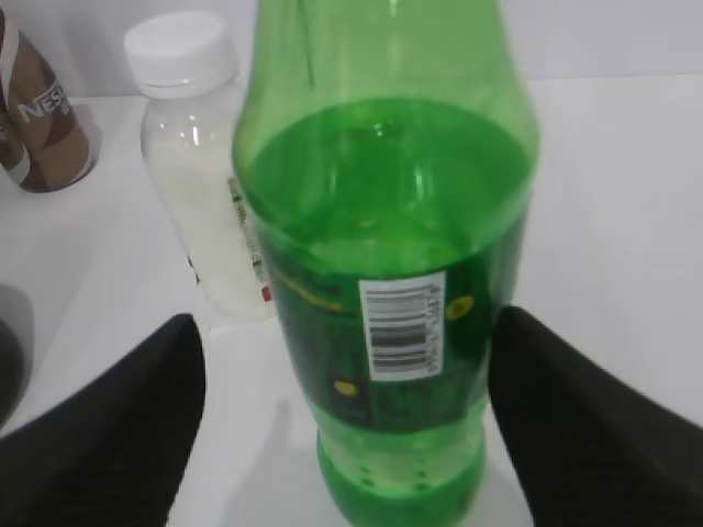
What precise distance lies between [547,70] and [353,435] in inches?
13.75

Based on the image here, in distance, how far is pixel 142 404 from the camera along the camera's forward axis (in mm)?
90

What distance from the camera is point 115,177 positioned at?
1.198 ft

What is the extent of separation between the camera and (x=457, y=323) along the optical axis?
4.19 inches

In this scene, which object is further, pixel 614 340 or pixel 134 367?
pixel 614 340

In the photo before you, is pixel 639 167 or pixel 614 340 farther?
pixel 639 167

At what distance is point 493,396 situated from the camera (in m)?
0.119

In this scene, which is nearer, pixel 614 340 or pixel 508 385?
pixel 508 385

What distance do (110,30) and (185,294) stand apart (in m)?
0.253

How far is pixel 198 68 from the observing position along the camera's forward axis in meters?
0.184

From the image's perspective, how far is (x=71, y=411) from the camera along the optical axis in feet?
0.268

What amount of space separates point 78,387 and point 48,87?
0.195 meters

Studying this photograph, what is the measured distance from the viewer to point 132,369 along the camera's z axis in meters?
0.093

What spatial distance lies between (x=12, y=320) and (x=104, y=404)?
0.247 meters

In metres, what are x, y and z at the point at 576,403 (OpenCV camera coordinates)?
(0.034, 0.024, 0.082)

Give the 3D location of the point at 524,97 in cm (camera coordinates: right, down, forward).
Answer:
(12.2, -10.5, 38.9)

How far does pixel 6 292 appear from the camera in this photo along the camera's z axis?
0.300 metres
